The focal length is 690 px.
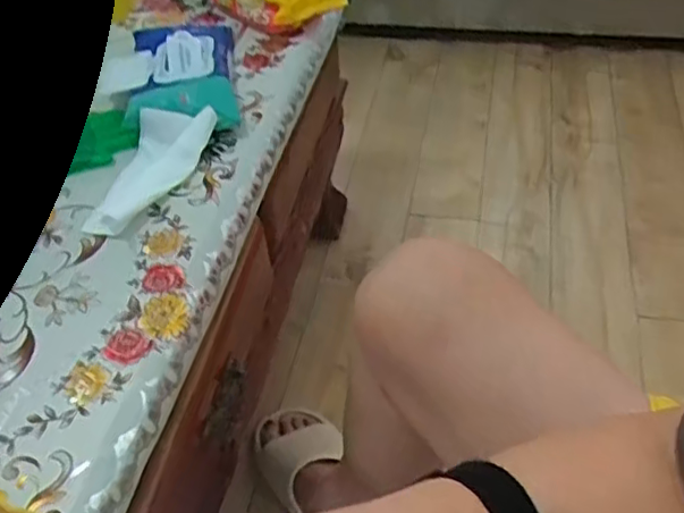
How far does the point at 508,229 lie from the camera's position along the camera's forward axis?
1167mm

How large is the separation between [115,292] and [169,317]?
52mm

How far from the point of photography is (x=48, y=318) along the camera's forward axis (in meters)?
0.519

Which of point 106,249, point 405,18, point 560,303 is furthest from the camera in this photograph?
point 405,18

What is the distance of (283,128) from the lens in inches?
27.01

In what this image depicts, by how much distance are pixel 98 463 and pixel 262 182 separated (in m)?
0.302

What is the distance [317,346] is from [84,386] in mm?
632

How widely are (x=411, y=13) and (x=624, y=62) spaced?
0.432 m

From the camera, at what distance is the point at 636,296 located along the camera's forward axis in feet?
3.507

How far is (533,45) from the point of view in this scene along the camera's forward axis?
54.58 inches

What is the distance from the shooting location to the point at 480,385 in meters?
0.448

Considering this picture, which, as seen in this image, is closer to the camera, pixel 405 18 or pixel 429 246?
pixel 429 246

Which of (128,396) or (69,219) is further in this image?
(69,219)

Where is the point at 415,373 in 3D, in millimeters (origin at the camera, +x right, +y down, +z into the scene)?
(49, 79, 460)

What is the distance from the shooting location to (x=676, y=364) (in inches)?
38.99

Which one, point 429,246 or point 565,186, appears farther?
point 565,186

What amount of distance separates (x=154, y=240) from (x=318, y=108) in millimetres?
416

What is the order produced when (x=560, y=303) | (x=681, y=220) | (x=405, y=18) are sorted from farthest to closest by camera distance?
(x=405, y=18)
(x=681, y=220)
(x=560, y=303)

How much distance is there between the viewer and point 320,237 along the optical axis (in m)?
1.135

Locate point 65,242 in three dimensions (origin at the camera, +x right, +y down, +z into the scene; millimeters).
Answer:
(-232, -12, 574)

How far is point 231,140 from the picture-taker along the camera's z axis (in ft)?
2.137

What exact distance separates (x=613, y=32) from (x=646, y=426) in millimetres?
1244

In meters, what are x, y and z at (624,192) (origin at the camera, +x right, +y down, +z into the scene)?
(0.491, -0.112, 1.194)
